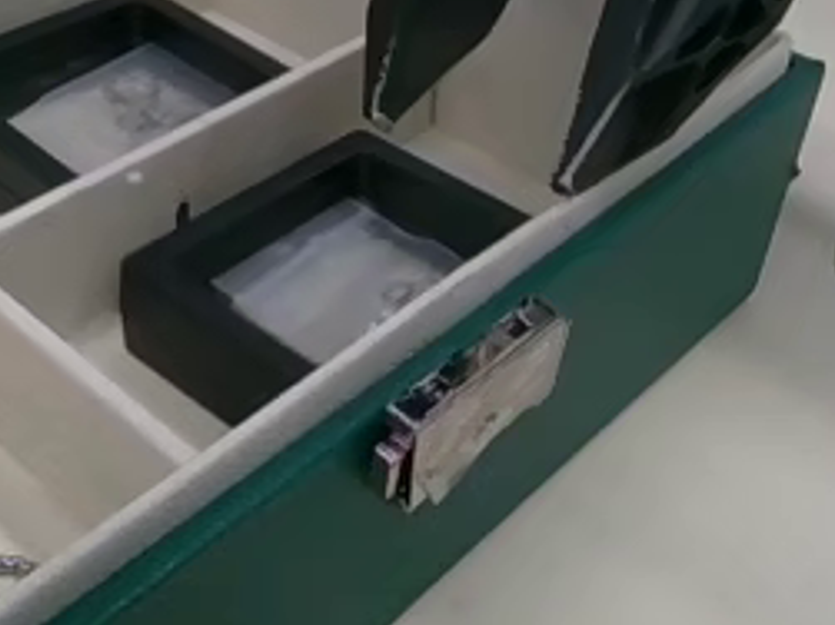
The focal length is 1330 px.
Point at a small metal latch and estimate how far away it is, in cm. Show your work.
Pixel: (454, 413)
Opposite edges: (384, 484), (558, 315)
Size in pixels = √((558 − 384)² + (484 − 315)²) = 243 px
Actual size ≈ 3.4 cm
Distance from the camera = focal length × actual size ÷ size in pixels = 1330 × 3.4 ÷ 243 = 18.6 cm
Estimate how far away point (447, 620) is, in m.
0.212
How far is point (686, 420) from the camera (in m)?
0.249
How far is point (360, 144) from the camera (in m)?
0.283
